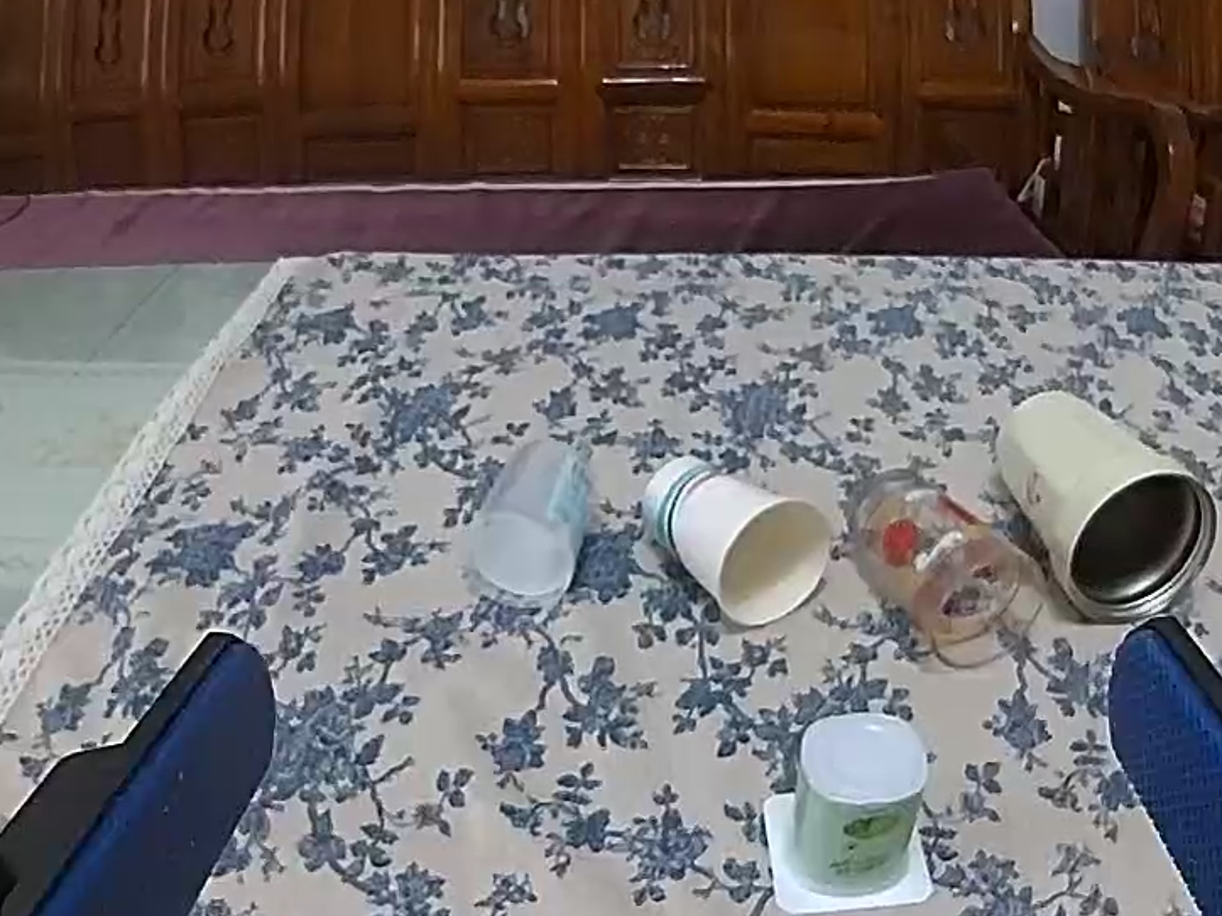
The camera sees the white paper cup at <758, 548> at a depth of 50.7 centimetres.
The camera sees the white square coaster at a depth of 36.8 centimetres.
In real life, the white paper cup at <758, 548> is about 9.9 centimetres long.
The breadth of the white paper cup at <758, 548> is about 5.7 centimetres.
